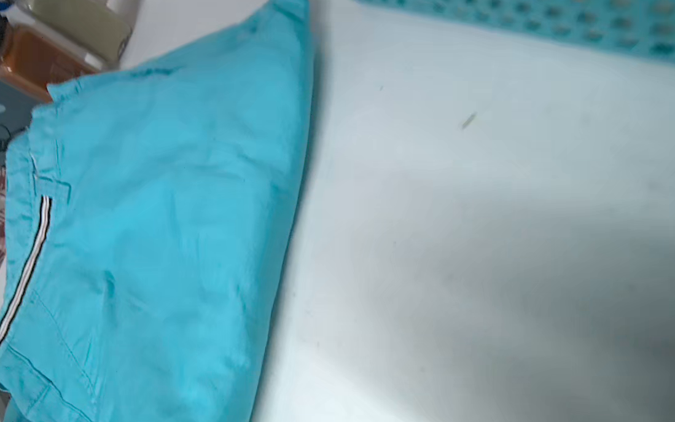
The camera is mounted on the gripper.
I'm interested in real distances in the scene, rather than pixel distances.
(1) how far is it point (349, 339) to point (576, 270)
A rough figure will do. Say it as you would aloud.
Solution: ninety-one millimetres
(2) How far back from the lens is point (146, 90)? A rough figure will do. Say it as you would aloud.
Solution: two hundred sixty-four millimetres
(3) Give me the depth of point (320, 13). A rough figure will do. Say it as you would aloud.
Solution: two hundred sixty-one millimetres
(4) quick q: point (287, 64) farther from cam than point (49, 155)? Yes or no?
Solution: no
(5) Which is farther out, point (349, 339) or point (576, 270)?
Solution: point (349, 339)
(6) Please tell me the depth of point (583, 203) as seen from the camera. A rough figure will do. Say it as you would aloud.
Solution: one hundred sixty-nine millimetres
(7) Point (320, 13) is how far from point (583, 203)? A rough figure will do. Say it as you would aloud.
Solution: one hundred seventy-four millimetres
